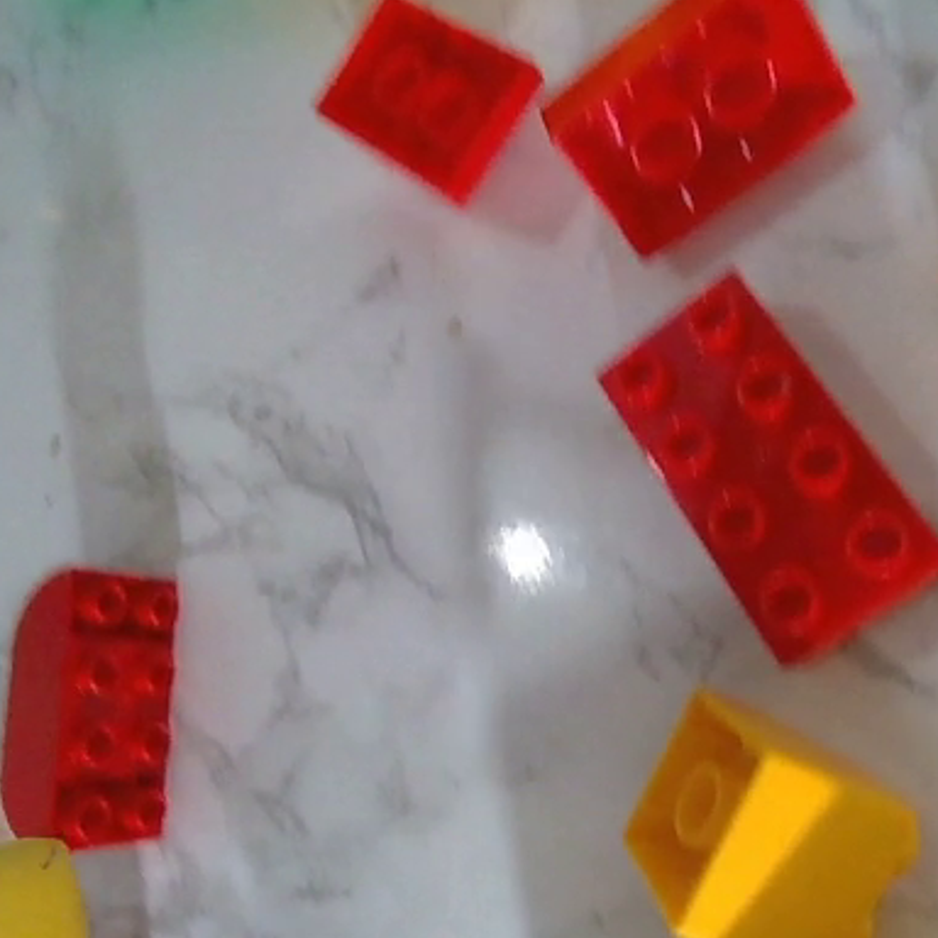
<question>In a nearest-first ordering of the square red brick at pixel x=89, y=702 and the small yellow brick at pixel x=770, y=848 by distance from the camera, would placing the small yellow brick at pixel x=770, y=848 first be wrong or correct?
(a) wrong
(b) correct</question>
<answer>b</answer>
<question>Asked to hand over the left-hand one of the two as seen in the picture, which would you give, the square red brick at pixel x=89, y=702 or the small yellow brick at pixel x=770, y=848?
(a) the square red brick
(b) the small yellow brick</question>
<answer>a</answer>
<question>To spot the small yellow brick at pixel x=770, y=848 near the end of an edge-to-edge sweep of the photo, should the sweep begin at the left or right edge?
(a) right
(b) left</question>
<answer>b</answer>
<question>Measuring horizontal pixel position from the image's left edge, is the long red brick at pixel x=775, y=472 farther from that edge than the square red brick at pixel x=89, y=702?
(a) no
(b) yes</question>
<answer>b</answer>
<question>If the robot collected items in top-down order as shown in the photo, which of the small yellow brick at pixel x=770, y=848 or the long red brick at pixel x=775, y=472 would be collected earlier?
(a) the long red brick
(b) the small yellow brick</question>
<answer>a</answer>
